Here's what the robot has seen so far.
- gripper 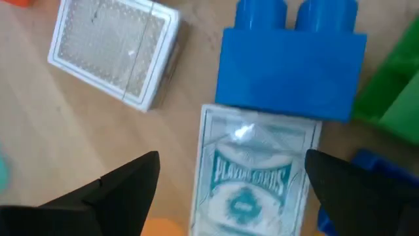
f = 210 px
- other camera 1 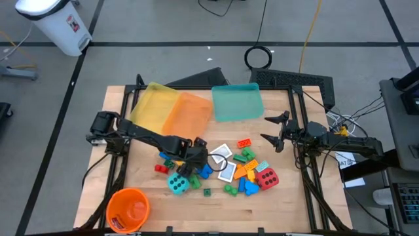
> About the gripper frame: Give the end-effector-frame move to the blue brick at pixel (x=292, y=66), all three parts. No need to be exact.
right by 3 cm, up by 5 cm, forward by 1 cm
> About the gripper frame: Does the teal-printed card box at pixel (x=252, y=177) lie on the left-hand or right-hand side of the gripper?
right
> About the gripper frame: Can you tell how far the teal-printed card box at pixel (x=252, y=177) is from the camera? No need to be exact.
12 cm
